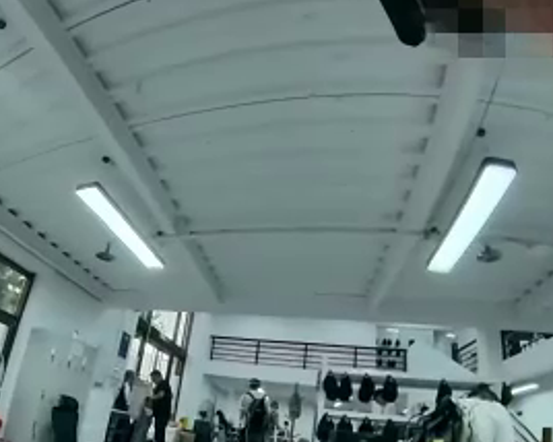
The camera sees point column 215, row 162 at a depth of 220.7 cm.
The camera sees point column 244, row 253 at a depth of 312.9 cm.
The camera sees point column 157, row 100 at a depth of 178.1 cm.
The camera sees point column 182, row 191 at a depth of 243.8 cm.
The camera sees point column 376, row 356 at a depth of 477.0 cm.
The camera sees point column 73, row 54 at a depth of 138.5 cm.
